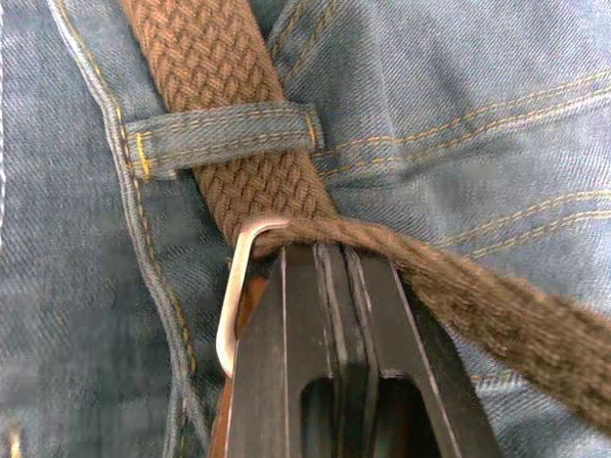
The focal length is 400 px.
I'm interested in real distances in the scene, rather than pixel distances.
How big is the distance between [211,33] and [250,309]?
0.232 feet

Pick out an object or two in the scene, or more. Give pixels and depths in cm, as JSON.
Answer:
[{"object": "strap", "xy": [503, 311], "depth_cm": 6.7}, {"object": "braided belt", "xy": [211, 55], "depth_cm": 9.9}, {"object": "silver buckle", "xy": [238, 290], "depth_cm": 7.8}]

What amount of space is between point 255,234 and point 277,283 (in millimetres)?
16

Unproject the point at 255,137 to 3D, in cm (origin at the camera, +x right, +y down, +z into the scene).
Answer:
(-1.2, -2.3, 9.9)

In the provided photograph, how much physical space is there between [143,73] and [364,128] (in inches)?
2.35

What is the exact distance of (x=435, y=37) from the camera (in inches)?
4.52

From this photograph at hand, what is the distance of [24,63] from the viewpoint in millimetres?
101

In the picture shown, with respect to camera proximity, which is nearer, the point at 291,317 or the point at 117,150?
the point at 291,317

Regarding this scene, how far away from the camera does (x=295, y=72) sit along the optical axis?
0.11 metres

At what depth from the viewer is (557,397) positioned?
0.207 ft

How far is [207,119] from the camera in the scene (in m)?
0.10

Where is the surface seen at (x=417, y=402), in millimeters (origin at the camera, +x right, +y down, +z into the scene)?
(16, 24, 56)

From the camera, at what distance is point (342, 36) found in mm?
105

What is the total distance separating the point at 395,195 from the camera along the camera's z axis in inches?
4.13

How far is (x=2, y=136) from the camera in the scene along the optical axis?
0.309 ft

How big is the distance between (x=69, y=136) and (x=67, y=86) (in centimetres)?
1.5

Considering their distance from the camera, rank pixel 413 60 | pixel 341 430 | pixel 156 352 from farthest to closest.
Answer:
pixel 413 60 → pixel 156 352 → pixel 341 430

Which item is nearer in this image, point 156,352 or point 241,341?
point 241,341
